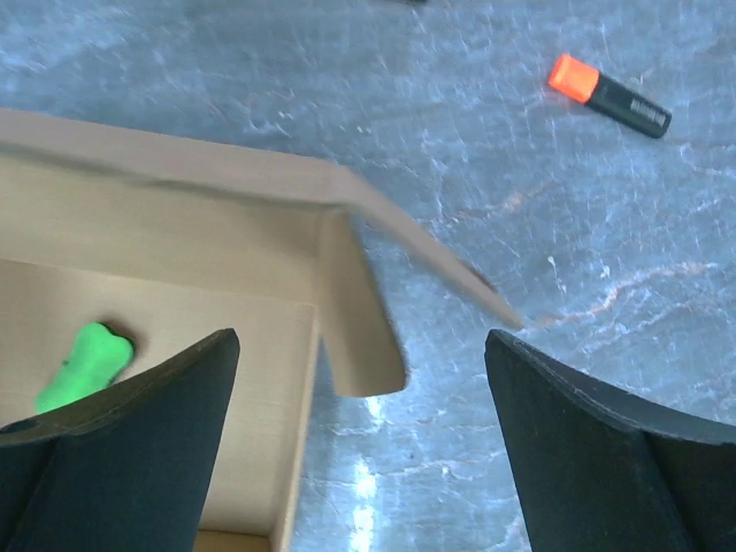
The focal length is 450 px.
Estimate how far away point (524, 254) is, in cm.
36.0
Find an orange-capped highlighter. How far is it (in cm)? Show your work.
Pixel: (576, 79)
Opposite edges: (554, 69), (668, 126)
Size in the image = √((668 − 554)² + (126 − 69)²) = 127 px
True size ≈ 10.6 cm
Distance = focal length × true size ÷ size in the image = 450 × 10.6 ÷ 127 = 37.6 cm
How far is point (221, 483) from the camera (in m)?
0.329
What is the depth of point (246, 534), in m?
0.314
